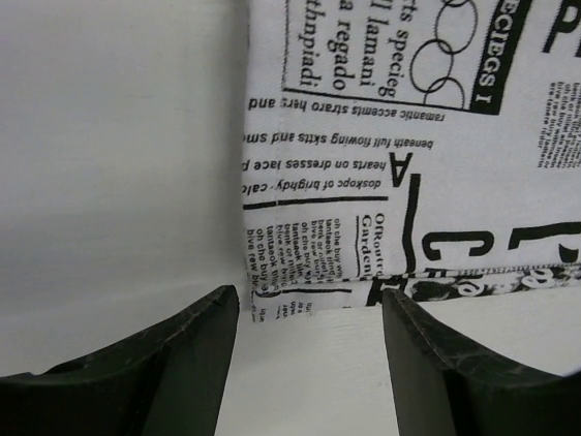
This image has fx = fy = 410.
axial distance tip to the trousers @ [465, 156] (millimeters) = 63
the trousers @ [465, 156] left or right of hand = right
